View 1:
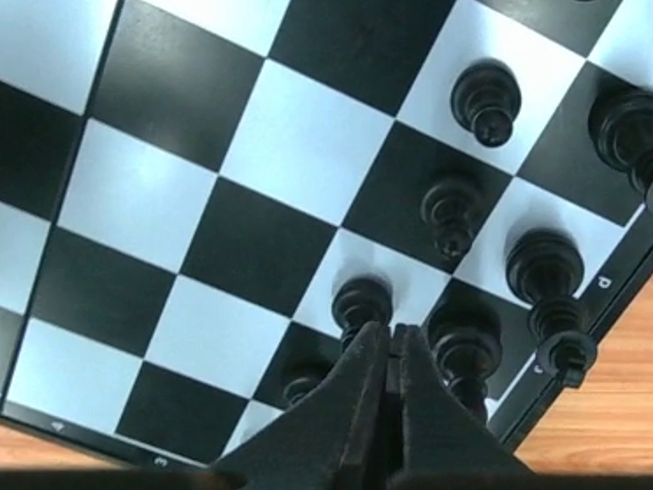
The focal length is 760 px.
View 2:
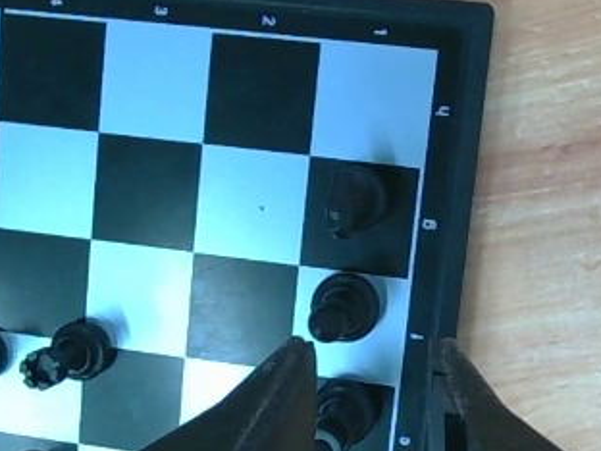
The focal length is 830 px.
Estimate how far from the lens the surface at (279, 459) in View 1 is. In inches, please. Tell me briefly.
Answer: The surface at (279, 459) in View 1 sits about 3.2 inches away.
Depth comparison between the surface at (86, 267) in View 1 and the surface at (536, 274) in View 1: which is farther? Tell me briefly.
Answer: The surface at (86, 267) in View 1, I'd say.
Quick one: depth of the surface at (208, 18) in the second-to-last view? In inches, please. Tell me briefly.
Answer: Depth: 6.6 inches.
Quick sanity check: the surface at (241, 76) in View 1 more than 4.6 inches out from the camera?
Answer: yes
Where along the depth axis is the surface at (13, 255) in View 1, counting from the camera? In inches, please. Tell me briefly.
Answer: It's 8.0 inches away.
